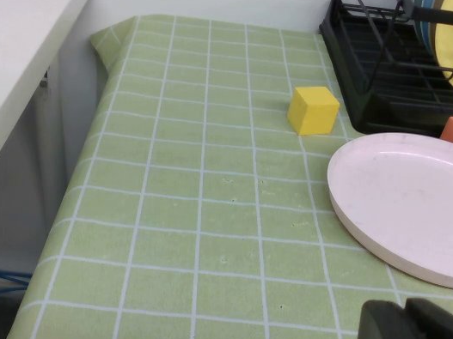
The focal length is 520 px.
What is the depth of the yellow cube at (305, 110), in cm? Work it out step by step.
Real size ≈ 5.2 cm
Opposite edges: (288, 110), (337, 110)
Size in the image = 337 - 288 = 49 px
Distance from the camera = focal length * real size / size in the image = 520 * 5.2 / 49 = 55.2 cm
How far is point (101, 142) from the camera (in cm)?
50.5
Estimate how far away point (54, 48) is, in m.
0.612
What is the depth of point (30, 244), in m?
1.227
